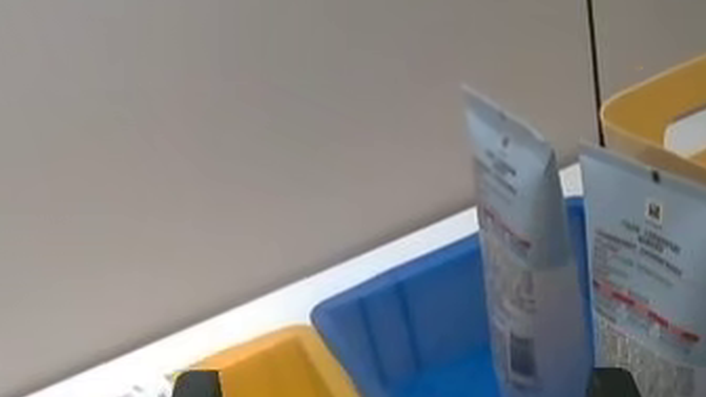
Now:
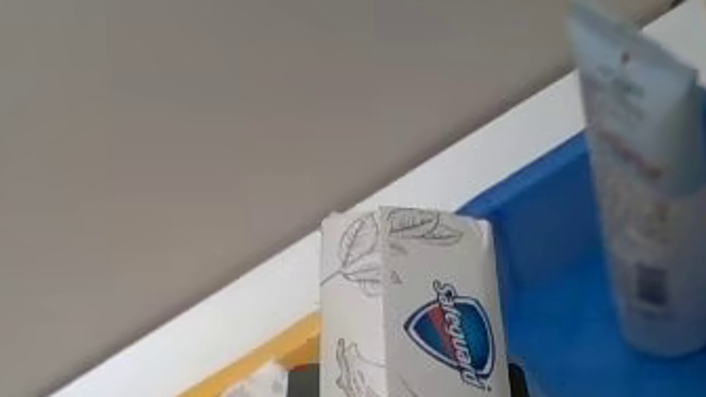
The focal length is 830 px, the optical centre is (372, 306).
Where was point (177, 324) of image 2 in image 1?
[100, 369]
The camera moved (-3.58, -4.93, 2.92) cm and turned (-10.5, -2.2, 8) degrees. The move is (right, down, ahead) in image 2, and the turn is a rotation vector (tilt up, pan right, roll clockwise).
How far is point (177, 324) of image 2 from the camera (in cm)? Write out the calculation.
In image 1: (100, 369)
Lens distortion: small
Without the rotation = (100, 369) rotated by (10.5, 2.2, -8) degrees = (136, 252)
Disparity in y = 252 - 324 = -72 px
Pixels from centre = 252 - 306 = -54 px
Depth = (focal length · move down - pixels from centre · move ahead) / disparity = (830 · (-4.93) - (-54) · 2.92) / (-72) = (-4091.9 - (-157.68)) / (-72) = -3934.22 / (-72) = 54.6 cm
